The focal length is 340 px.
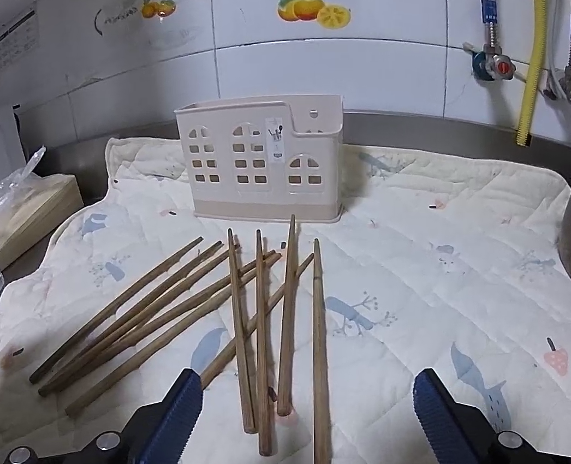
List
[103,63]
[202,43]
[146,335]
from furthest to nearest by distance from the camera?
1. [103,63]
2. [202,43]
3. [146,335]

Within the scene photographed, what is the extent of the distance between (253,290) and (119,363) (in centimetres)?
13.2

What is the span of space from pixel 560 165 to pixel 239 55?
0.506 m

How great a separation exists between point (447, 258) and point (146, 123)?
0.515 meters

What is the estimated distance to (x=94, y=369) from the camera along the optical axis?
21.9 cm

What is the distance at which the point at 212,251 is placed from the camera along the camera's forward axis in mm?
352

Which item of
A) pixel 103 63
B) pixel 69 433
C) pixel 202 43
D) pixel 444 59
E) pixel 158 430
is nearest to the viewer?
pixel 158 430

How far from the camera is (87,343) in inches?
9.68

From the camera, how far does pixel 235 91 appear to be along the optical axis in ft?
1.585

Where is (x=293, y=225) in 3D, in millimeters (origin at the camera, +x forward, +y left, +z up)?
(366, -9, 7)

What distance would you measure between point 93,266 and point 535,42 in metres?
0.646

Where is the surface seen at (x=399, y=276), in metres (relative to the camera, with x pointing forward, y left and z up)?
(0.293, -0.104, -0.039)

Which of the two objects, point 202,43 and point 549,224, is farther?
point 202,43

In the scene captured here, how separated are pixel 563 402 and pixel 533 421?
0.115 feet

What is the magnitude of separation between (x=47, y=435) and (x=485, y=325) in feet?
1.140

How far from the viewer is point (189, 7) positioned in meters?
0.425

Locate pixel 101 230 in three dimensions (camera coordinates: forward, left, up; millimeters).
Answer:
(431, 262, 11)

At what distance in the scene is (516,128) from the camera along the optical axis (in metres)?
0.400

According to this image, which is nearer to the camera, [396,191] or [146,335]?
[146,335]

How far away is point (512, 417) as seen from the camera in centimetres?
15.1

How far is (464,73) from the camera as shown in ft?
1.277

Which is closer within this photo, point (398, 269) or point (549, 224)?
point (398, 269)

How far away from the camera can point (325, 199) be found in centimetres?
38.3
